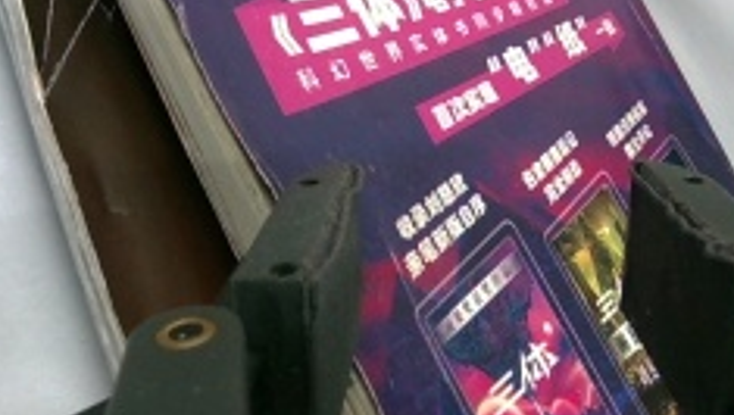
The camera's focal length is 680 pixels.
**Question:** Identify whichever of point 498,357 and point 448,98 lies farther from the camera. Answer in a sentence.
**Answer:** Of point 498,357 and point 448,98, the one sitting further away is point 448,98.

**Question:** Say the depth of point 138,369. Answer in a sentence.
**Answer:** From the viewpoint of this photo, point 138,369 is 2.6in away.

**Question:** Where along the depth axis is the darker brown magazine seen at 114,179, counting from the camera? Answer in a sentence.
**Answer:** The darker brown magazine seen at 114,179 is at a depth of 4.9in.

**Question:** Give the 3D distance separating point 382,63 and the darker brown magazine seen at 114,179. Answer in a sentence.
**Answer:** The darker brown magazine seen at 114,179 lies at a distance from point 382,63 of about 2.5in.

**Question:** Which is farther out, point 345,363 or point 395,157? Answer in a sentence.
**Answer:** As for point 345,363 and point 395,157, the farther away is point 395,157.

**Question:** camera to point 126,14 longer than camera to point 382,63? Write 1 for yes and 0 for no.
**Answer:** 0

